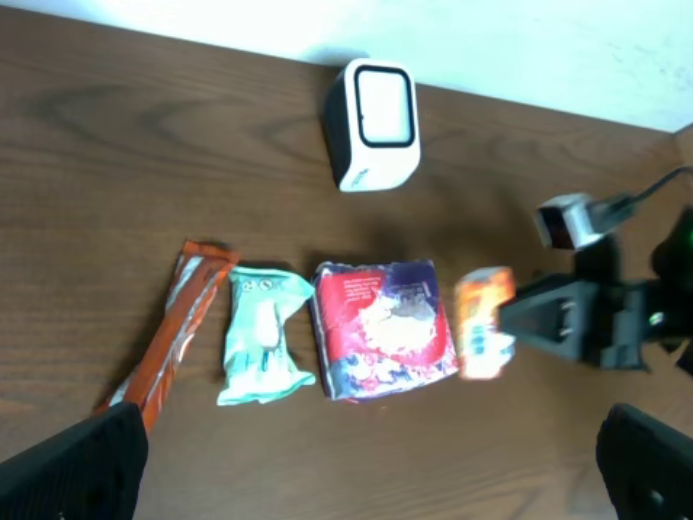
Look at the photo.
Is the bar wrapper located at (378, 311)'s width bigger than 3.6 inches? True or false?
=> true
